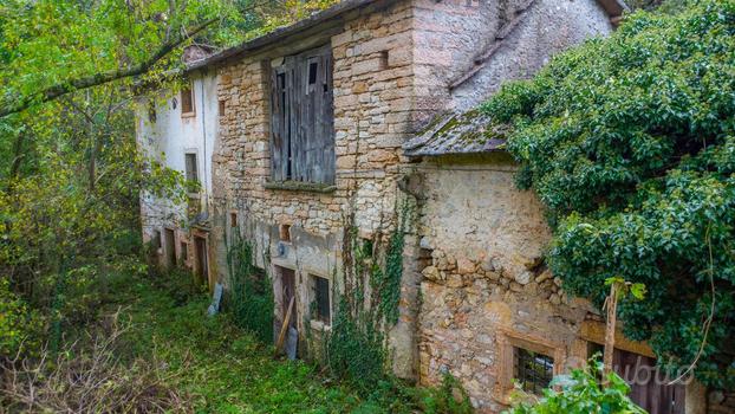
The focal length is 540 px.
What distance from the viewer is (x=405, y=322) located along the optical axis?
22.6ft

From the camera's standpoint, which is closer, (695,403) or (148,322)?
(695,403)

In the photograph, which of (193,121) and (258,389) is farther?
(193,121)

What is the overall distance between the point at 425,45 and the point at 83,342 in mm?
6116

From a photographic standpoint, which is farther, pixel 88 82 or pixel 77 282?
pixel 77 282

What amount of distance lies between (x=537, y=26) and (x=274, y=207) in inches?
198

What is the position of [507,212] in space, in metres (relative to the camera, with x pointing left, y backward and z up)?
(-1.45, -5.55, -0.05)

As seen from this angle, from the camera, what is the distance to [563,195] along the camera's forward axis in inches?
173

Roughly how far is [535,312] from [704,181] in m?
2.34

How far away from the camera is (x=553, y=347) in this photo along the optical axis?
5.30m

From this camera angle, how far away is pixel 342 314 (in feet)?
25.8

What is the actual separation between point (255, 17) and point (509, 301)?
13.8 m

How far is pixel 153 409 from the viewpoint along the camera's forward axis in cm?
565

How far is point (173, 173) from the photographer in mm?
10648

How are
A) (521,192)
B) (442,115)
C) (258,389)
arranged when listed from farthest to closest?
(258,389)
(442,115)
(521,192)

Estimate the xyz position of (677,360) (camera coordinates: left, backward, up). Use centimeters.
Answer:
(-220, -381, -108)

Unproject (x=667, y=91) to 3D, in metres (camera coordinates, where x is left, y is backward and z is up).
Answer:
(-2.14, -3.84, 0.82)

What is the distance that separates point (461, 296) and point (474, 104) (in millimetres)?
2455

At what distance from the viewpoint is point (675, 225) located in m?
3.50

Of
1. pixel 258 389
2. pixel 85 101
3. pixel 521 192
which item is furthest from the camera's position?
pixel 85 101

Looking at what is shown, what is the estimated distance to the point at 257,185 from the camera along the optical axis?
9711 mm

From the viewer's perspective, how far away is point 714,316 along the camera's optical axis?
3611 millimetres

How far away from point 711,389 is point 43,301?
27.3ft
